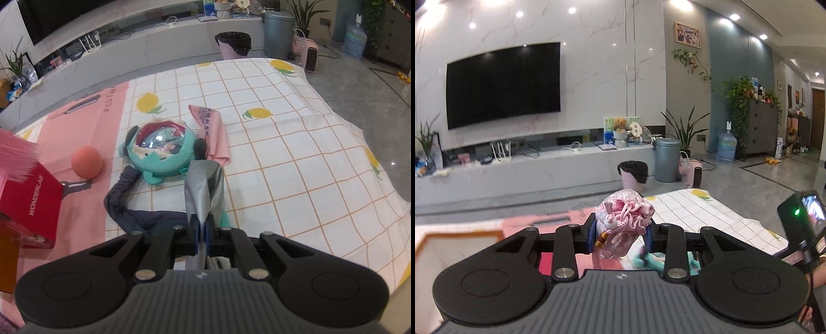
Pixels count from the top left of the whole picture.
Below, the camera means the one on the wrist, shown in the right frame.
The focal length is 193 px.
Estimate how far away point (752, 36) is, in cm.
223.5
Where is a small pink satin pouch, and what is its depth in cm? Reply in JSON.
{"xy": [625, 221], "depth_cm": 12.1}
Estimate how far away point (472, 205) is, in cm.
132.5
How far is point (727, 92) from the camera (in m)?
2.29
